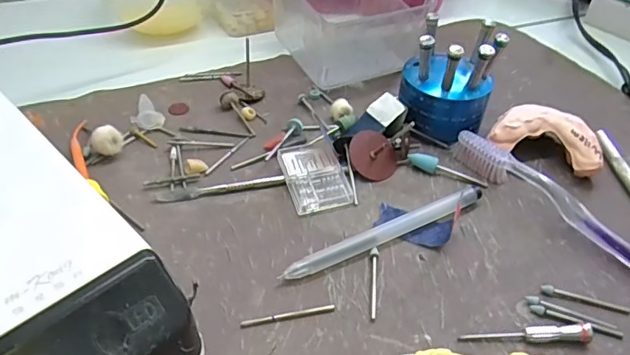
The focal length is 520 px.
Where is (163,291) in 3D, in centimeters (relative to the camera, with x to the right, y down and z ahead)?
(-5.2, 3.9, 17.7)

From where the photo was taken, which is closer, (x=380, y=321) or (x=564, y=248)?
(x=380, y=321)

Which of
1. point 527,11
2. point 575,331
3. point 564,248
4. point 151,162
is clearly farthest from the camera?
point 527,11

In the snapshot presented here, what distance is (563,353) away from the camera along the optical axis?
0.764 ft

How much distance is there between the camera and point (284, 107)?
36.6 centimetres

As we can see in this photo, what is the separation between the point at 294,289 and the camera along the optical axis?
252 mm

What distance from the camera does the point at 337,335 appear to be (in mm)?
235

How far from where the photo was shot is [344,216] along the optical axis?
29.0cm

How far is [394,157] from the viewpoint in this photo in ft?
1.057

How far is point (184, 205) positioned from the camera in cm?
29.0

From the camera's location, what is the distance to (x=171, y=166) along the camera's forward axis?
31.1 cm

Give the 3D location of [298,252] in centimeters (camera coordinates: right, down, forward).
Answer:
(-0.9, 3.9, 27.0)

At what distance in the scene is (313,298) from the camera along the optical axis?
24.8 cm

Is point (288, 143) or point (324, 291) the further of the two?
point (288, 143)

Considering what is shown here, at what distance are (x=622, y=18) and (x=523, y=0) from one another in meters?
0.113

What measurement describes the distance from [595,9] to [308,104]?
31.5 cm

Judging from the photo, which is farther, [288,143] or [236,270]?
[288,143]

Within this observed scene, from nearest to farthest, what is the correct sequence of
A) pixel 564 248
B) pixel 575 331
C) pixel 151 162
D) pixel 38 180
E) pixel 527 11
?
1. pixel 38 180
2. pixel 575 331
3. pixel 564 248
4. pixel 151 162
5. pixel 527 11

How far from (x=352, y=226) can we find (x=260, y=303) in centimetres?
6.9

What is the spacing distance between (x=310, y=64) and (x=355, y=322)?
8.09 inches

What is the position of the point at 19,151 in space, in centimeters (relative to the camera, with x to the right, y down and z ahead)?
(-12.3, -1.1, 21.4)

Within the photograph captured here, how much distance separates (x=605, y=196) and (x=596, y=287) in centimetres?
7.9

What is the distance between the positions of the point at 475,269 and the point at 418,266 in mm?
30
